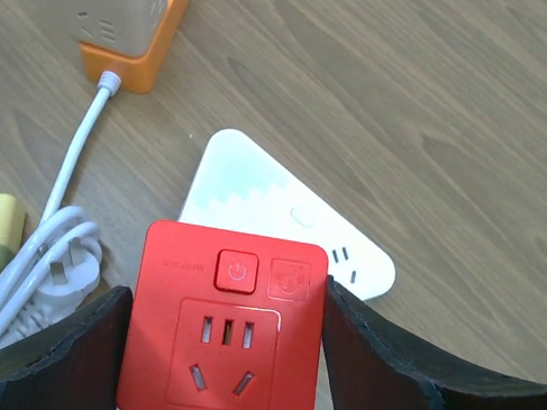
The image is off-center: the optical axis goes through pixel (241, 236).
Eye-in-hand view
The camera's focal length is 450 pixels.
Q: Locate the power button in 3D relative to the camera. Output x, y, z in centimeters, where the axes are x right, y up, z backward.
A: (-0.2, -0.9, -13.8)
